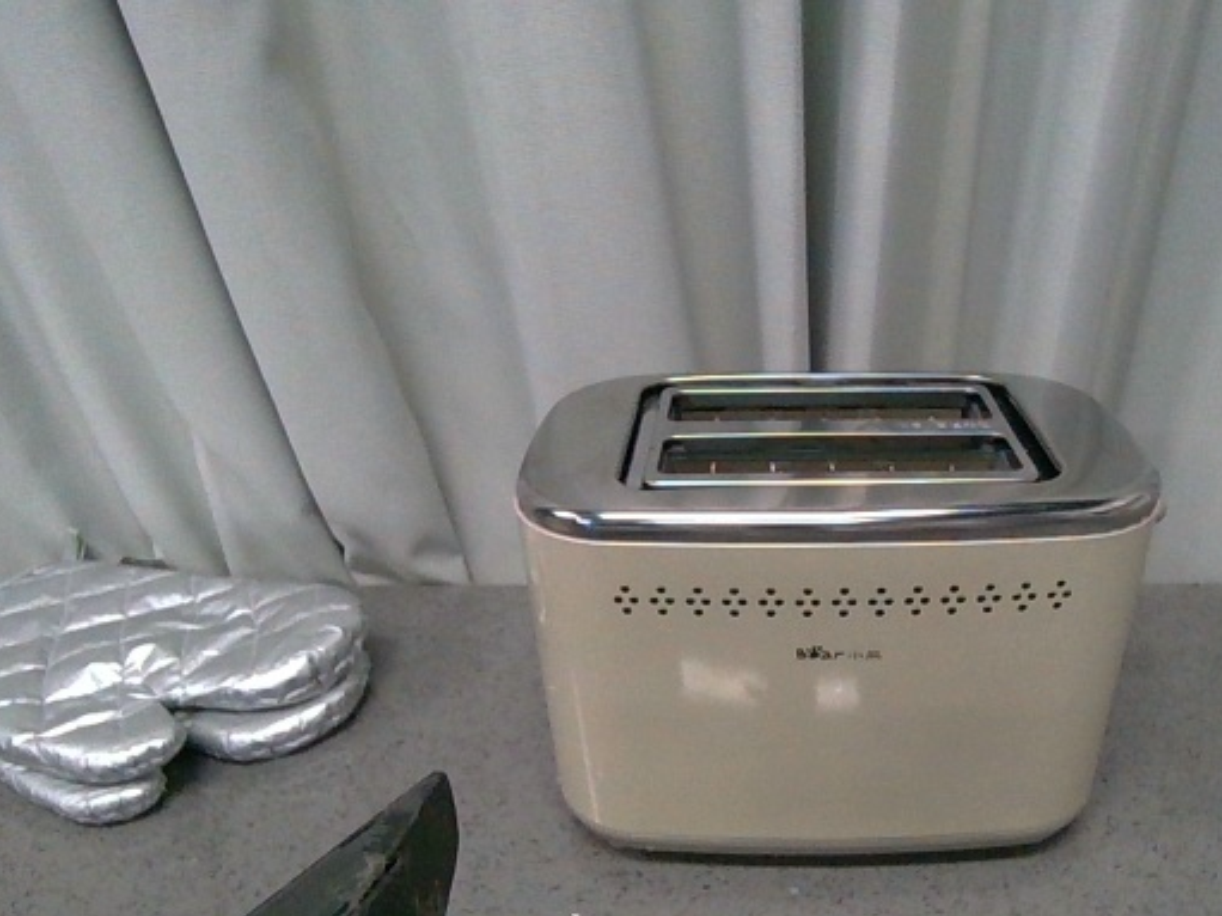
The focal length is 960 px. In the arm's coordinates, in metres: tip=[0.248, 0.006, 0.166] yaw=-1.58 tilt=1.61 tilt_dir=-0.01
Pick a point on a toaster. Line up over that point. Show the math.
Toaster: at (835, 599)
Going straight down, the gripper lands: below the picture
Error right in the picture ~ 0.019 m
Error up in the picture ~ 0.228 m
Picture right, in the arm's axes = (cos(yaw), sin(yaw)) = (cos(-1.58), sin(-1.58)) = (-0.009, -1.000)
Picture up, in the arm's axes = (-sin(yaw), cos(yaw)) = (1.000, -0.009)
Move = error right * picture right + error up * picture up = 0.019 * (-0.009, -1.000) + 0.228 * (1.000, -0.009) = (0.228, -0.021) m
New position = tip + move = (0.248, 0.006) + (0.228, -0.021) = (0.476, -0.015) m
Length of the move = sqrt(0.228**2 + (-0.021)**2) = 0.229 m
Already lined up (within 0.02 m)? 0.229 >= 0.02, so no
